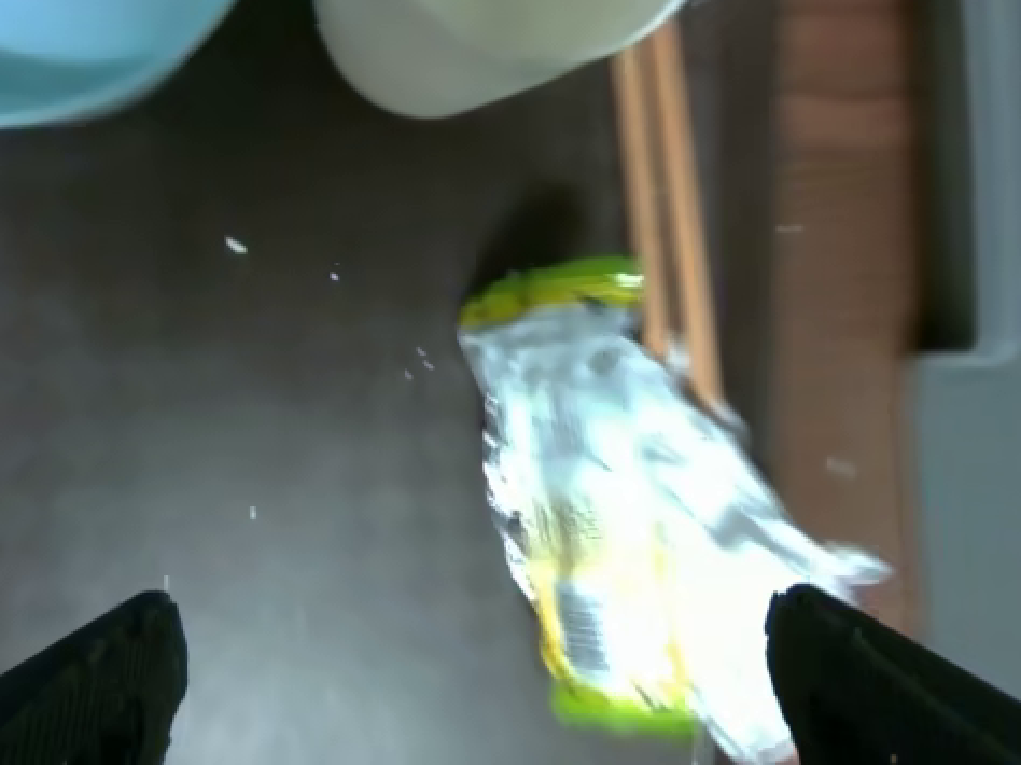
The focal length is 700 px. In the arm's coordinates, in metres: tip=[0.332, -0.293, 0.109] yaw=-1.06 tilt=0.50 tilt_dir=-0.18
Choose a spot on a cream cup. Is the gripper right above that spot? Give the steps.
Cream cup: pixel (487, 42)
Going straight down, the gripper lands at: (338, 467)
Gap right in the picture ≈ 0.013 m
Gap up in the picture ≈ 0.089 m
Picture right, in the arm's axes = (cos(yaw), sin(yaw)) = (cos(-1.06), sin(-1.06)) = (0.489, -0.872)
Picture up, in the arm's axes = (-sin(yaw), cos(yaw)) = (0.872, 0.489)
Move = gap right × picture right + gap up × picture up = 0.013 × (0.489, -0.872) + 0.089 × (0.872, 0.489) = (0.084, 0.032) m
New position = tip + move = (0.332, -0.293) + (0.084, 0.032) = (0.416, -0.261) m
Distance to move = √(0.084² + 0.032²) = 0.090 m
Lined up (within 0.02 m)? 0.090 ≥ 0.02, so no
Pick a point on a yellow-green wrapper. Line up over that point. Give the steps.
Yellow-green wrapper: pixel (606, 526)
Going straight down, the gripper lands at: (338, 467)
Gap right in the picture ≈ 0.068 m
Gap up in the picture ≈ -0.013 m
Picture right, in the arm's axes = (cos(yaw), sin(yaw)) = (cos(-1.06), sin(-1.06)) = (0.489, -0.872)
Picture up, in the arm's axes = (-sin(yaw), cos(yaw)) = (0.872, 0.489)
Move = gap right × picture right + gap up × picture up = 0.068 × (0.489, -0.872) + (-0.013) × (0.872, 0.489) = (0.022, -0.066) m
New position = tip + move = (0.332, -0.293) + (0.022, -0.066) = (0.354, -0.359) m
Distance to move = √(0.022² + (-0.066)²) = 0.070 m
Already lined up (within 0.02 m)? 0.070 ≥ 0.02, so no
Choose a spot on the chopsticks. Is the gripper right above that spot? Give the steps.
Chopsticks: pixel (664, 184)
Going straight down, the gripper lands at: (338, 467)
Gap right in the picture ≈ 0.099 m
Gap up in the picture ≈ 0.085 m
Picture right, in the arm's axes = (cos(yaw), sin(yaw)) = (cos(-1.06), sin(-1.06)) = (0.489, -0.872)
Picture up, in the arm's axes = (-sin(yaw), cos(yaw)) = (0.872, 0.489)
Move = gap right × picture right + gap up × picture up = 0.099 × (0.489, -0.872) + 0.085 × (0.872, 0.489) = (0.123, -0.045) m
New position = tip + move = (0.332, -0.293) + (0.123, -0.045) = (0.455, -0.338) m
Distance to move = √(0.123² + (-0.045)²) = 0.131 m
Lined up (within 0.02 m)? 0.131 ≥ 0.02, so no
